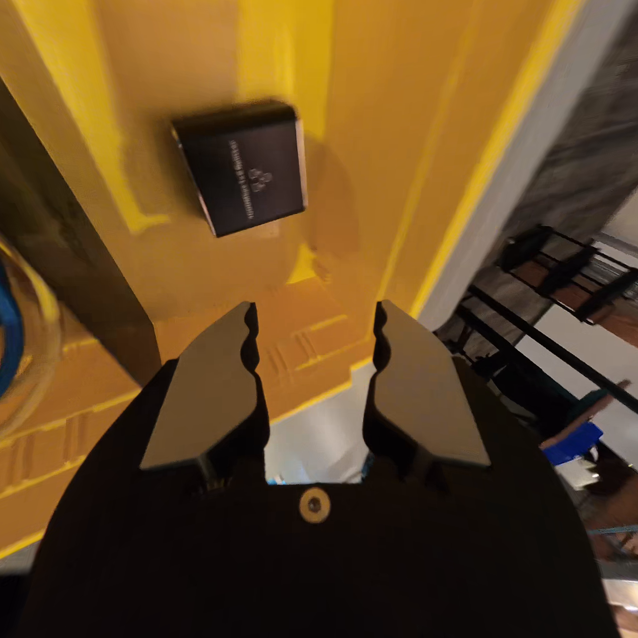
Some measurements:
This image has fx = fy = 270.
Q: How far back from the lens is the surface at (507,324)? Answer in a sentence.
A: It's 3745 mm away.
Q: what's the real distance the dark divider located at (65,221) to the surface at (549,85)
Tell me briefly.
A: Roughly 344 mm.
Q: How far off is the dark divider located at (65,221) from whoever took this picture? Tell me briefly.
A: 102 mm or so.
